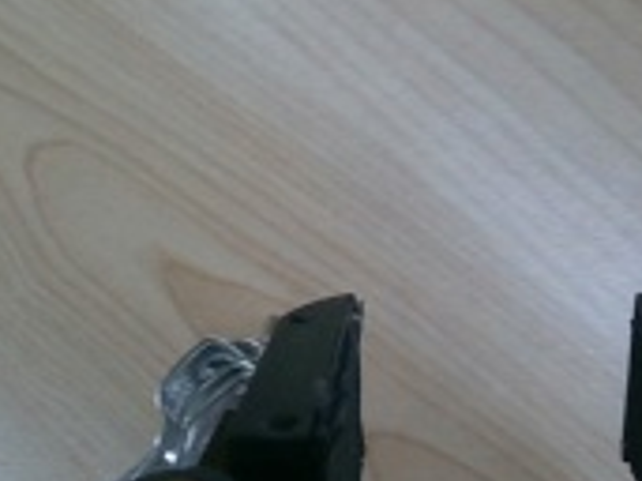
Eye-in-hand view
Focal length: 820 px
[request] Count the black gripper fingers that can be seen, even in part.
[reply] Two
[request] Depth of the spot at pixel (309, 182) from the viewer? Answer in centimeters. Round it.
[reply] 18 centimeters
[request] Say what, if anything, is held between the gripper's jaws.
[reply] Nothing is held between the jaws.
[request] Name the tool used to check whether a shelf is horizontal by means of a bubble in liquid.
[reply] A spirit level
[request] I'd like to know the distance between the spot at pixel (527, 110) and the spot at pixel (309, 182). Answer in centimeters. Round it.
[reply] 5 centimeters
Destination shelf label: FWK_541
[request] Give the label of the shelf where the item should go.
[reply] FWK_541
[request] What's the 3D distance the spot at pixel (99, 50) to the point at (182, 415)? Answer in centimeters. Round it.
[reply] 9 centimeters
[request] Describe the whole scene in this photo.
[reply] The view looks onto a pale surface with a wood-grain pattern, brighter towards the right. Dark gripper parts show at the bottom and right edge, and a shiny, crinkled, clear or silvery material sits beside the left one. The rest of the surface is empty.
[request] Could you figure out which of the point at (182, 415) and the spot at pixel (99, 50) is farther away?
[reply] the spot at pixel (99, 50)
